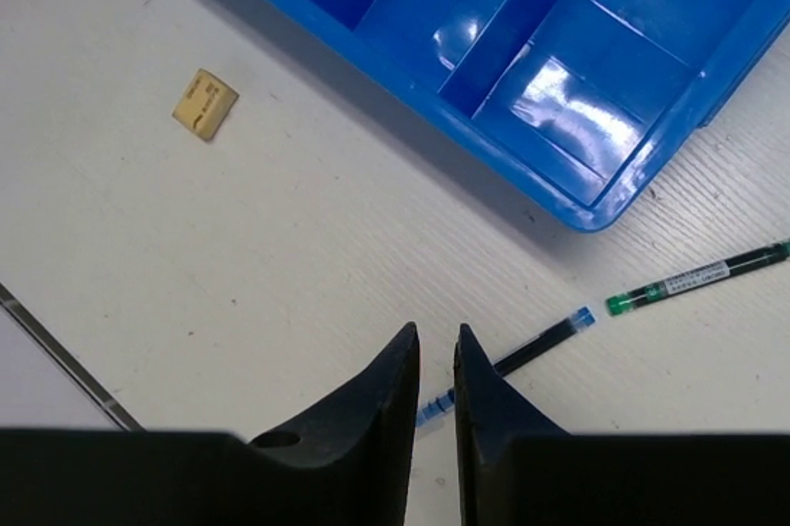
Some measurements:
Can you tell me the distance from the gripper's fingers to the blue tray at pixel (x=567, y=48)?
(1) 10.2 centimetres
(2) 19.6 centimetres
(2) 19.6 centimetres
